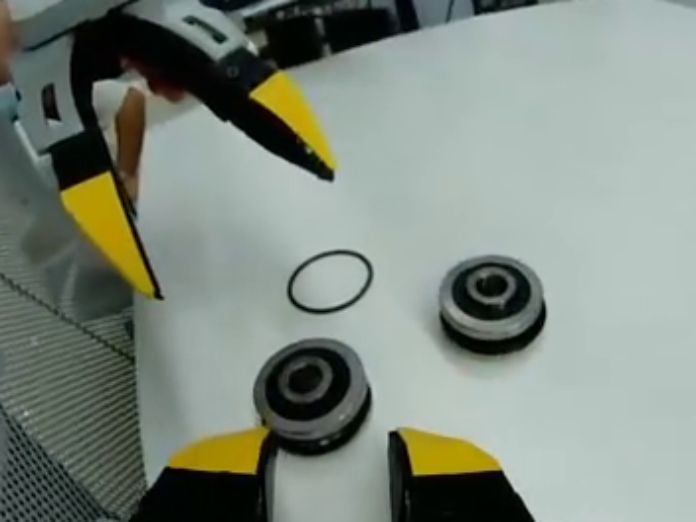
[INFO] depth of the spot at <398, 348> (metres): 0.170
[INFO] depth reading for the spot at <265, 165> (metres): 0.325
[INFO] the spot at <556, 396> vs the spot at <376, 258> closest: spot at <556, 396>
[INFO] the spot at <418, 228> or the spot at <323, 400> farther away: spot at <418, 228>
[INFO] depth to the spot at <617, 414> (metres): 0.122
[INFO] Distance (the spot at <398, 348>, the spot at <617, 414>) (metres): 0.093
